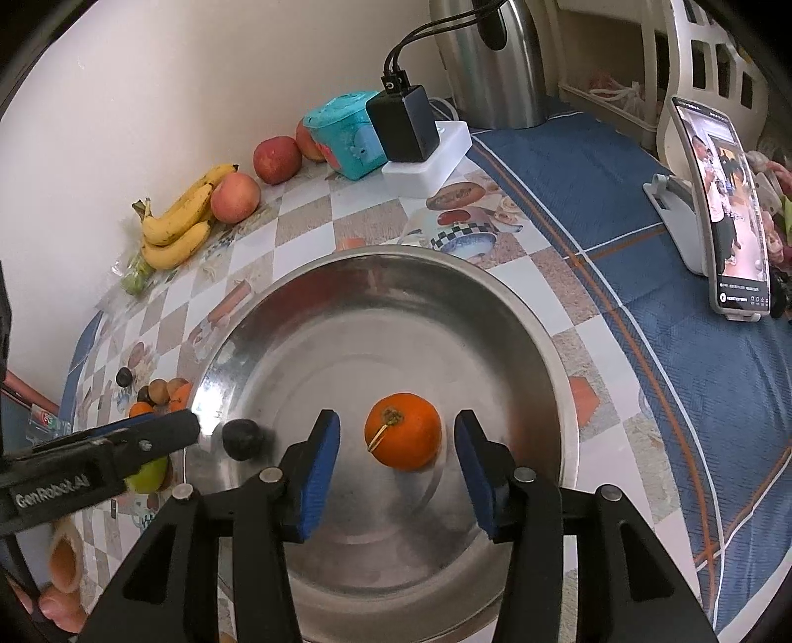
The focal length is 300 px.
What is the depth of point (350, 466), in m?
0.160
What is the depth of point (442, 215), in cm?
23.3
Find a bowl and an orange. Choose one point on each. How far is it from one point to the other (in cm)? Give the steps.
Bowl: at (400, 563), depth ≈ 12.5 cm
Orange: at (402, 432), depth ≈ 12.7 cm
Difference in the image plane ≈ 7.5 cm
Depth difference = 12.7 - 12.5 = 0.2 cm
Distance = √(difference in the image plane² + depth difference²) = √(7.5² + 0.2²) = 7.5 cm
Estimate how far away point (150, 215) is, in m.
0.363
